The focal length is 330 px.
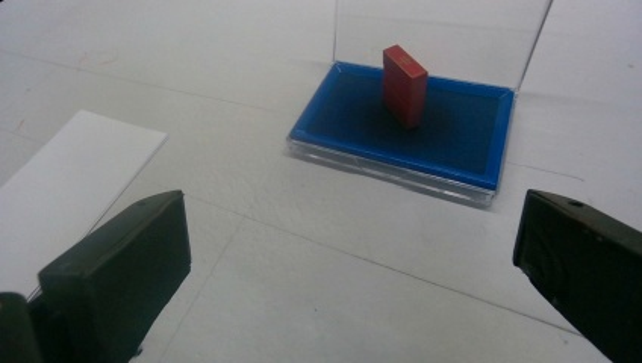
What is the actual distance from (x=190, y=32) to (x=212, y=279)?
11.24 inches

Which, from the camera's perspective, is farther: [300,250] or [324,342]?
[300,250]

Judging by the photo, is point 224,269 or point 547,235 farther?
point 224,269

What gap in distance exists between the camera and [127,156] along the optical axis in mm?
261

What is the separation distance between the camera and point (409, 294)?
0.173 metres

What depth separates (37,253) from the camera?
221mm

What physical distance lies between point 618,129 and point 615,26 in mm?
114

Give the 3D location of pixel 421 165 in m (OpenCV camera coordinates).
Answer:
(0.061, -0.009, 0.197)

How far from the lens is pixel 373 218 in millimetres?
200

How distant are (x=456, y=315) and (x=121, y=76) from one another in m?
0.358

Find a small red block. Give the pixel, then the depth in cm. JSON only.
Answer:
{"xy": [405, 85], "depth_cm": 19.1}

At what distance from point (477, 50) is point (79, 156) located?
12.86 inches

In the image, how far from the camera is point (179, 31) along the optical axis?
14.31 inches

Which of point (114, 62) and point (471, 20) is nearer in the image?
point (471, 20)

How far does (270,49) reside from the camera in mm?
317

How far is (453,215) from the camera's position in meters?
0.194

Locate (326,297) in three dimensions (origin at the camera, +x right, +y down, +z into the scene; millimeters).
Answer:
(3, 63, 178)

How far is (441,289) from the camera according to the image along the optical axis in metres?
0.172
